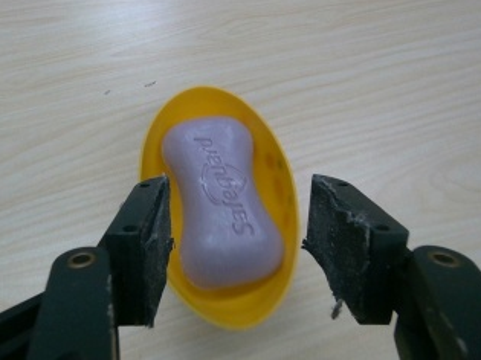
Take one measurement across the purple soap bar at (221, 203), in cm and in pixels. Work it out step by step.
Actual size: about 8.9 cm
Opposite edges: (204, 117), (238, 285)
Apparent size = sqrt((238 - 204)^2 + (285 - 117)^2) = 171 px
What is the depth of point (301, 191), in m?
0.224
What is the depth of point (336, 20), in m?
0.289
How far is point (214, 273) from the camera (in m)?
0.151
